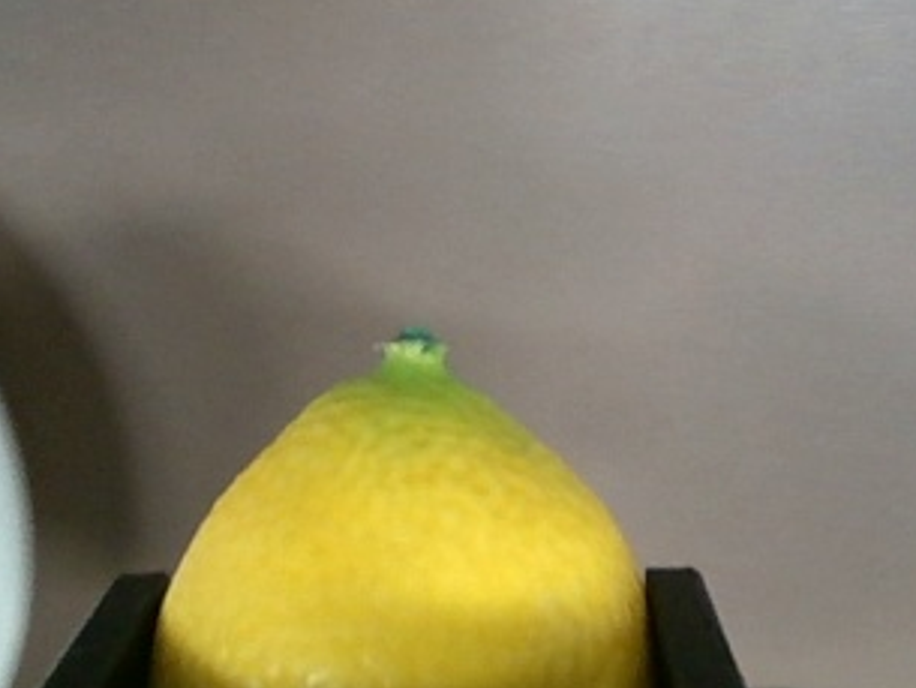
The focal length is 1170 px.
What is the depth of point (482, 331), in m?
0.270
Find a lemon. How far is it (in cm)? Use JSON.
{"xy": [400, 671], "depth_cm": 11.3}
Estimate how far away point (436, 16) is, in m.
0.255
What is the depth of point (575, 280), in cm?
26.8
